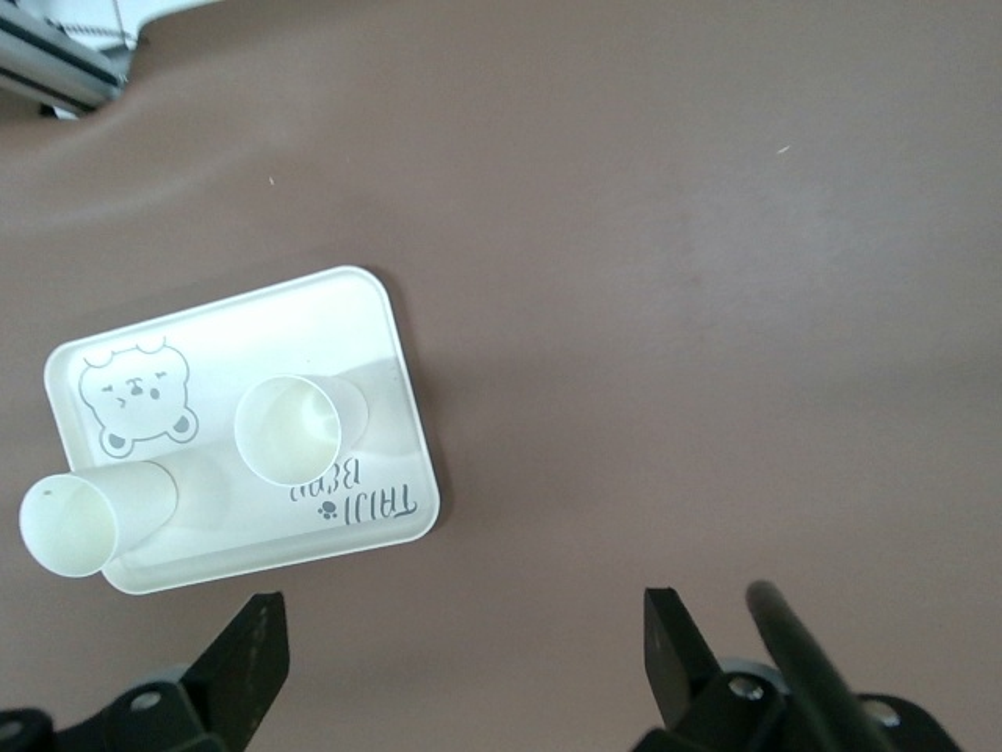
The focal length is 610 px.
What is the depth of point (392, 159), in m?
0.462
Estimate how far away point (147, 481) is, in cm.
48.0
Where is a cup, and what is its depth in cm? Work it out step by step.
Location: (88, 516)
Opposite edges: (90, 468), (108, 562)
Size in the image = √((108 − 90)² + (562 − 468)²) = 96 px
Real size ≈ 7.1 cm
Distance = focal length × real size ÷ size in the image = 610 × 7.1 ÷ 96 = 45.1 cm
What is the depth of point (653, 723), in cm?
48.0
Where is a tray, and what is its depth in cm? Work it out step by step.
Location: (147, 390)
Opposite edges: (207, 305), (275, 565)
Size in the image = √((275 − 207)² + (565 − 305)²) = 269 px
Real size ≈ 22.3 cm
Distance = focal length × real size ÷ size in the image = 610 × 22.3 ÷ 269 = 50.6 cm
